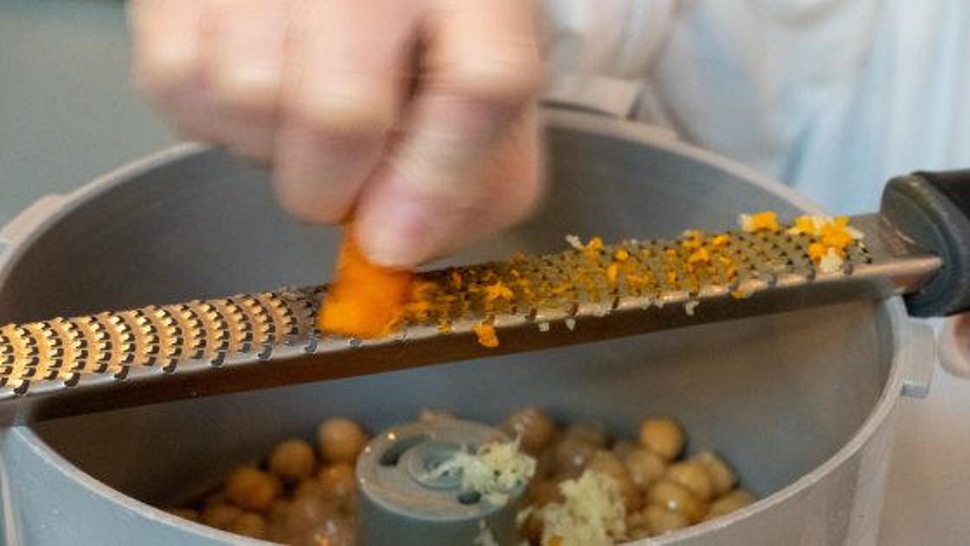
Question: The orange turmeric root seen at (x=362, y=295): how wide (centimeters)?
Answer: about 2.3 centimeters

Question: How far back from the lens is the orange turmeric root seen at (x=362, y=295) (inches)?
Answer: about 14.8 inches

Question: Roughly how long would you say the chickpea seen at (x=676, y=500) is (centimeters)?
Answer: about 1.6 centimeters

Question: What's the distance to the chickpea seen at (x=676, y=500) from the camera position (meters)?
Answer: about 0.489 meters

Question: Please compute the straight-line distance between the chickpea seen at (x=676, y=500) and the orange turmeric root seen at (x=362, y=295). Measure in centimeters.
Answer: about 14.7 centimeters

